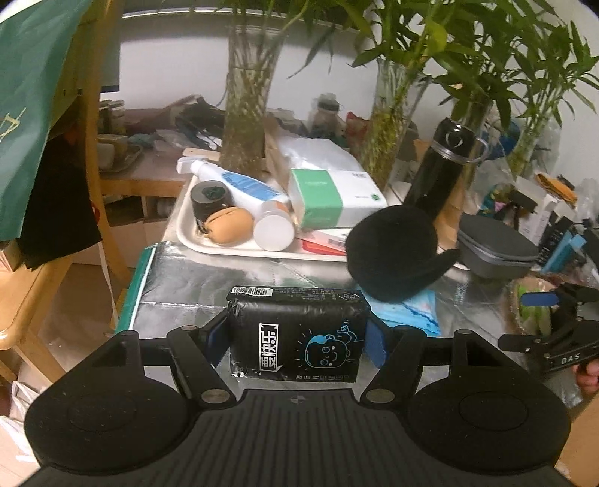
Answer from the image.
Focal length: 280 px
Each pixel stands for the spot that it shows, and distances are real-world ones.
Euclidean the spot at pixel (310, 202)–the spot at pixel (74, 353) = 82 cm
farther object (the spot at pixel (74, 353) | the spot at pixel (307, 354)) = the spot at pixel (74, 353)
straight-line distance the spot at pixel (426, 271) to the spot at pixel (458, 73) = 35 cm
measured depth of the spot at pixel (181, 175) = 66 cm
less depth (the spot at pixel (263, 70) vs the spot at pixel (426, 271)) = the spot at pixel (426, 271)
